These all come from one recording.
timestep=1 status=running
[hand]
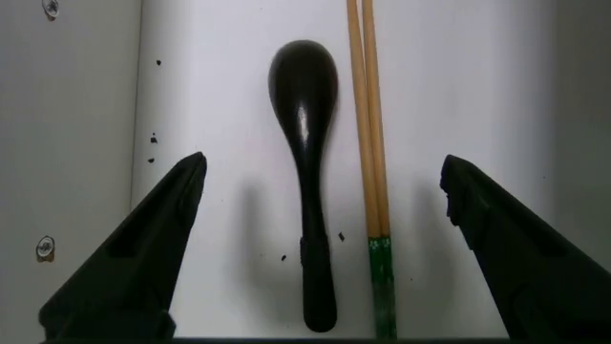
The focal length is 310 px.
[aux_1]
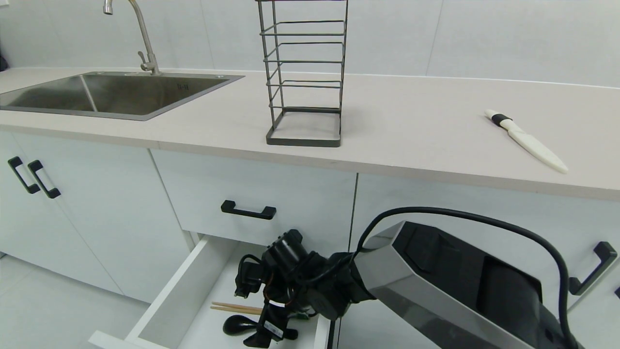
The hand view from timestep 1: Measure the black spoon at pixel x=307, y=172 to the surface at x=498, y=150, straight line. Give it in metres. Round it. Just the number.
0.11
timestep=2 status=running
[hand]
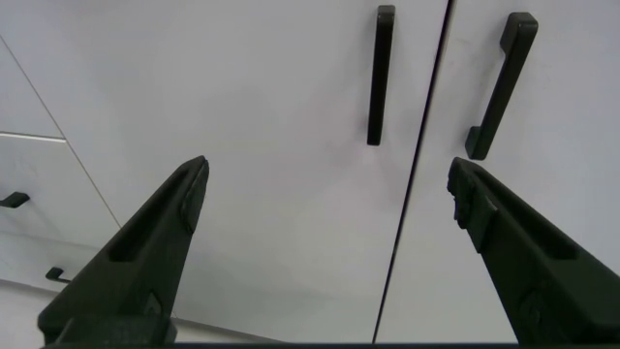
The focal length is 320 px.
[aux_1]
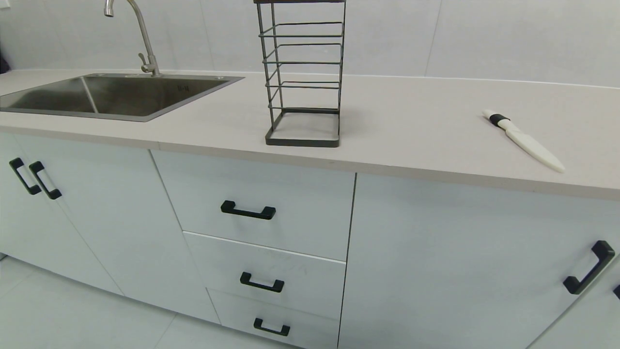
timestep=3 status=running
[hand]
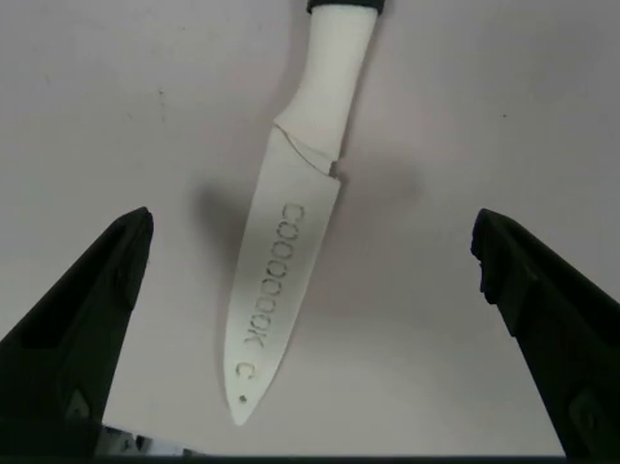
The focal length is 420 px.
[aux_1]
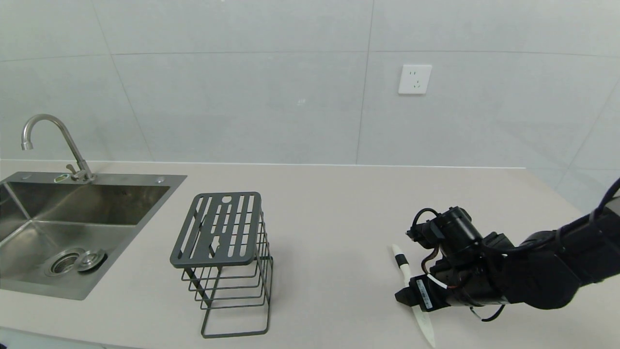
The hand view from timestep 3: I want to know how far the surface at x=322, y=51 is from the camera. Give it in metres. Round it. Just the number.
0.14
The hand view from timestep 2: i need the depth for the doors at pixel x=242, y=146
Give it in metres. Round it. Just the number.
0.32
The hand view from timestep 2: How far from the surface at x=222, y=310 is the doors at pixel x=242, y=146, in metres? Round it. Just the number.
0.40
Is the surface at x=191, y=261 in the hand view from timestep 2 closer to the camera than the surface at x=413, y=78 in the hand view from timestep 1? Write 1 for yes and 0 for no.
0
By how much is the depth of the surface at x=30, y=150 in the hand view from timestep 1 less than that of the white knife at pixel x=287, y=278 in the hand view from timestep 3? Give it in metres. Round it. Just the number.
0.05
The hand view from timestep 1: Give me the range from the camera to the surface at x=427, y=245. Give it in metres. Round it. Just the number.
0.18
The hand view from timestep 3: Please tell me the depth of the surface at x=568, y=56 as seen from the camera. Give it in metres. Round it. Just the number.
0.16
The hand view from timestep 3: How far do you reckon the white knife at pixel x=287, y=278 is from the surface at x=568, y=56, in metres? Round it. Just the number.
0.13
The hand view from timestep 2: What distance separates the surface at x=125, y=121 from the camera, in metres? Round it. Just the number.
0.34
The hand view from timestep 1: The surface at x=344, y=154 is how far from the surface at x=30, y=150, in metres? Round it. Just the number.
0.15
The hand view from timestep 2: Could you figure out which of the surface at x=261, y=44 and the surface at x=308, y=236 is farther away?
surface at x=308, y=236
